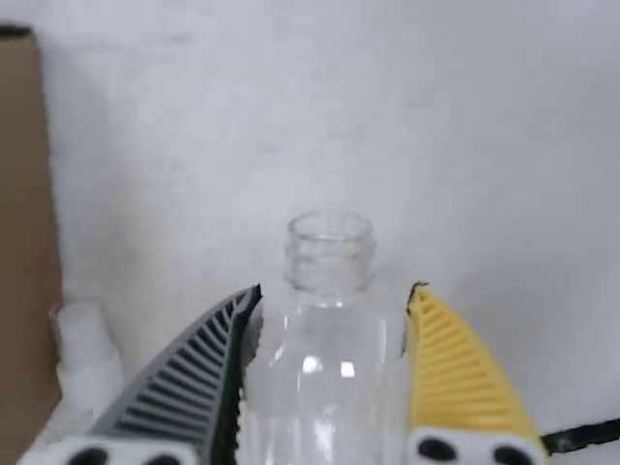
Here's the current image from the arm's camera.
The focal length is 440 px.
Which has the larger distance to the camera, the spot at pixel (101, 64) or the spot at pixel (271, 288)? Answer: The spot at pixel (271, 288)
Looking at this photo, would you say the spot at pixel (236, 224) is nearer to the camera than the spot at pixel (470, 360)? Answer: No
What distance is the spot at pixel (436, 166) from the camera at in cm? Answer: Approximately 15.6 cm
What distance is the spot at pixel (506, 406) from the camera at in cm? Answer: Approximately 8.5 cm
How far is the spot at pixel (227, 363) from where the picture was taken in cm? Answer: Approximately 9.6 cm
